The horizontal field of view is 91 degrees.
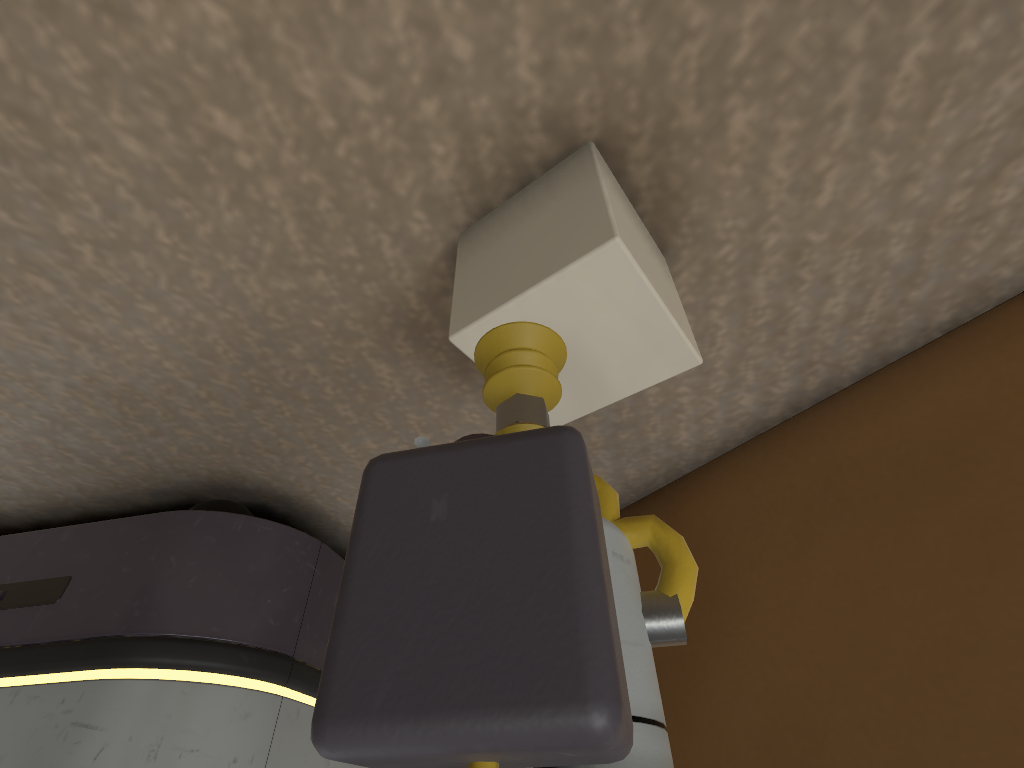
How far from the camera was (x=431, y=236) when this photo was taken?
0.295m

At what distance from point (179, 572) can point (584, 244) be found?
1.435 ft

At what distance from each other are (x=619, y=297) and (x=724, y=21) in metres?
0.128

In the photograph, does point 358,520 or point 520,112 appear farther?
point 520,112

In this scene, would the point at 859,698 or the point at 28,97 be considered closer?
the point at 28,97

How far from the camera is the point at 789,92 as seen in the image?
24.0 centimetres

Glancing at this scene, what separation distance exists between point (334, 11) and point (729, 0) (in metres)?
0.167

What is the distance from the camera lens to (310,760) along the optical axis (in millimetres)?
445

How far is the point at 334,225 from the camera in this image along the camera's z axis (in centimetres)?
28.8

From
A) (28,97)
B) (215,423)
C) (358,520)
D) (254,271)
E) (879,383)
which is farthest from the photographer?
(215,423)

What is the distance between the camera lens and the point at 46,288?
1.044 ft

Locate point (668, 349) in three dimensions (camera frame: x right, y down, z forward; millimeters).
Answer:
(75, -16, 240)

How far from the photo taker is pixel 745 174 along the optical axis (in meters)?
0.269

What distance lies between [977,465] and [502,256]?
1.062 feet

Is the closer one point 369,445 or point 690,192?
point 690,192

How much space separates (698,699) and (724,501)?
0.159 meters

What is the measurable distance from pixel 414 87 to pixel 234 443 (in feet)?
1.143

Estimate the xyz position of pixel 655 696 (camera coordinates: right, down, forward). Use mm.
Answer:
(21, 46, 74)

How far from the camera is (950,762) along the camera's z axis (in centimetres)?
27.4

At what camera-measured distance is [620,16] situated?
0.216 m

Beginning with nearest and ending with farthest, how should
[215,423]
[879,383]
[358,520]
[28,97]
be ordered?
[358,520]
[28,97]
[879,383]
[215,423]

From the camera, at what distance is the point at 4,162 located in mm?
259

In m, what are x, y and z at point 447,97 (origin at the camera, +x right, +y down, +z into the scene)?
(-0.031, -0.136, 0.239)
